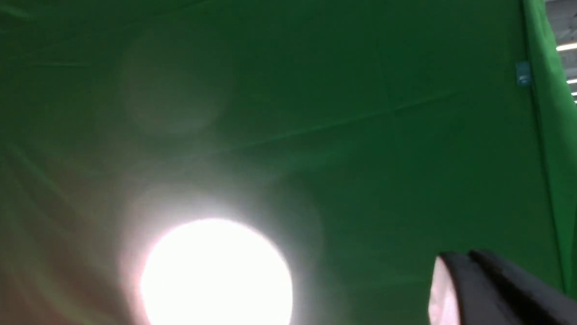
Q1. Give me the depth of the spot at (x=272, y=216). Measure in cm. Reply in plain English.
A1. Relative to the camera, the spot at (x=272, y=216) sits at a depth of 65.2 cm.

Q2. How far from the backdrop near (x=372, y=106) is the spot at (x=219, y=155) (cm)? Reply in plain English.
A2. As the crow flies, the spot at (x=219, y=155) to the backdrop near (x=372, y=106) is 24.4 cm.

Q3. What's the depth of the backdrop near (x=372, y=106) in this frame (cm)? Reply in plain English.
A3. Seen from the camera, the backdrop near (x=372, y=106) lies at a depth of 61.9 cm.

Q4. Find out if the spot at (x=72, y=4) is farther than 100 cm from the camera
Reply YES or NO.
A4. NO

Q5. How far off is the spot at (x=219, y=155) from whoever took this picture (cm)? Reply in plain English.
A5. Along the camera's viewing axis, the spot at (x=219, y=155) is 68.3 cm out.

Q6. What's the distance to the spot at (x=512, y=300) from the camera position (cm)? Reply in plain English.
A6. The distance between the lens and the spot at (x=512, y=300) is 9.4 cm.

